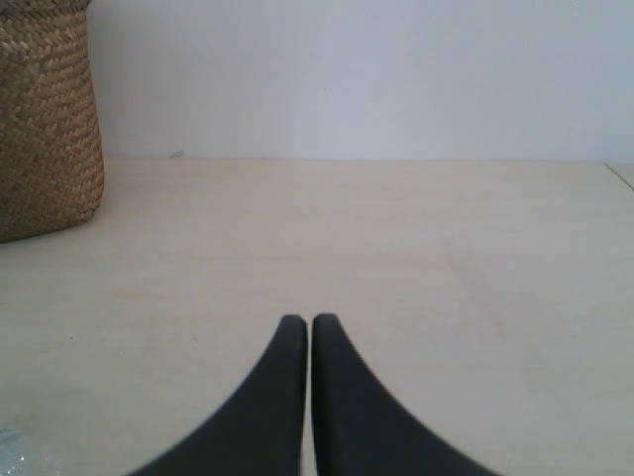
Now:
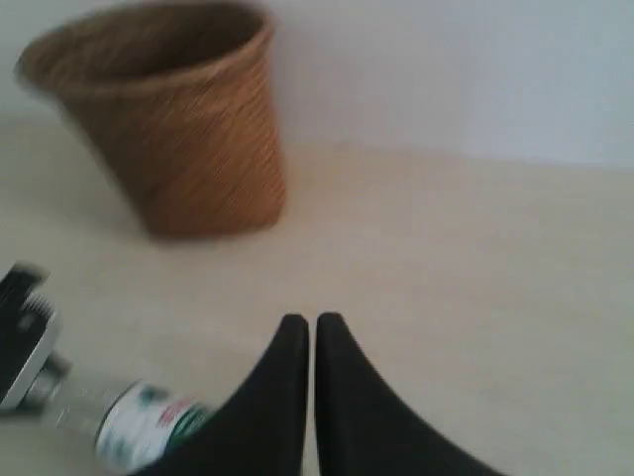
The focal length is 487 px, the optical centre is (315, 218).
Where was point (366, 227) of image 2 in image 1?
[197, 218]
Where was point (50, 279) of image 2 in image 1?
out of view
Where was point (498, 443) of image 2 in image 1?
hidden
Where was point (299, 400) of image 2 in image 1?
on the gripper
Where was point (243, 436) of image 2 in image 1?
on the gripper
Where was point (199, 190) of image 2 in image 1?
out of view
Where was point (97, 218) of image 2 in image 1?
out of view
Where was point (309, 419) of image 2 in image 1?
on the gripper
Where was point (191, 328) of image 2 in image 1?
out of view
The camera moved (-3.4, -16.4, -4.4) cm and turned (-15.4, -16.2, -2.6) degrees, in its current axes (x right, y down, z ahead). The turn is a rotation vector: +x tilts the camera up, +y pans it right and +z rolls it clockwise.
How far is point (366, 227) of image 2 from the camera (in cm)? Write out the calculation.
Match in image 1: (197, 218)
Lens distortion: small
Corrected for the turn = (197, 218) rotated by (15.4, 16.2, 2.6) degrees = (339, 83)
Parallax in y = 83 - 227 = -144 px
Pixels from centre = 83 - 218 = -135 px
Depth = (focal length * move down - pixels from centre * move ahead) / parallax = (487 * (-16.4) - (-135) * (-4.4)) / (-144) = (-7986.8 - 594) / (-144) = -8580.8 / (-144) = 59.6 cm
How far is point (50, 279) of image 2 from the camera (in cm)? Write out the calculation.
Match in image 1: out of view, so can't triangulate
Depth ≈ 58.4 cm
